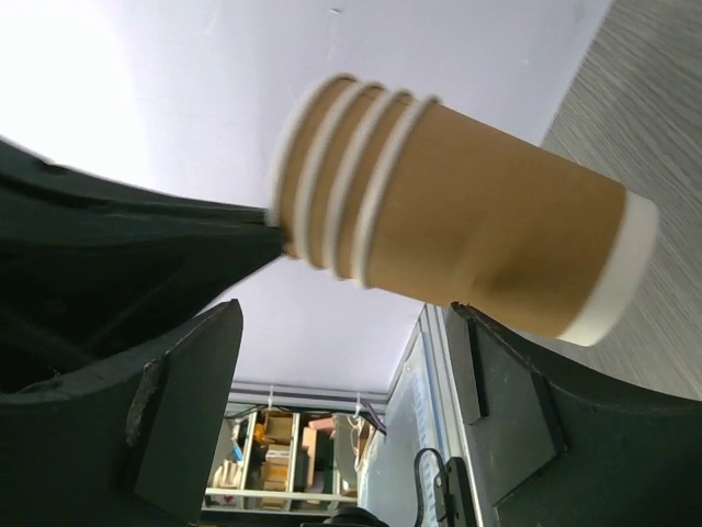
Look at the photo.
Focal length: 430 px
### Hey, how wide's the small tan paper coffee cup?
7.0 centimetres

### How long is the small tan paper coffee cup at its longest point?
13.0 centimetres

